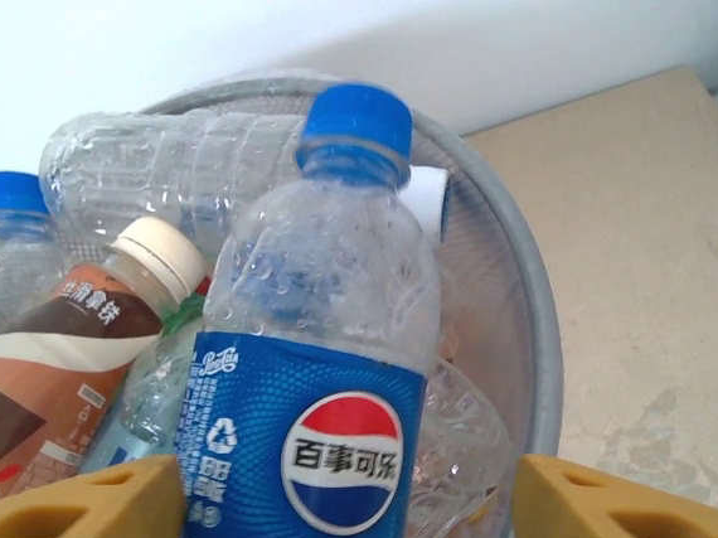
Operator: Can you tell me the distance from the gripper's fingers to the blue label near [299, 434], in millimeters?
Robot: 14 millimeters, roughly.
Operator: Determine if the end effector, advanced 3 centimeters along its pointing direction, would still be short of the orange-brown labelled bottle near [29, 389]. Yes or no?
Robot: yes
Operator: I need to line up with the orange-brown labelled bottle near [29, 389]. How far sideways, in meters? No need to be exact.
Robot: Should be 0.09 meters left.
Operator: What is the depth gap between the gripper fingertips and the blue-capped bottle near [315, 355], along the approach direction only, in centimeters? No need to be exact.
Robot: It's 1 centimeter.
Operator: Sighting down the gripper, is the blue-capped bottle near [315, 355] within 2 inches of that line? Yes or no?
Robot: yes
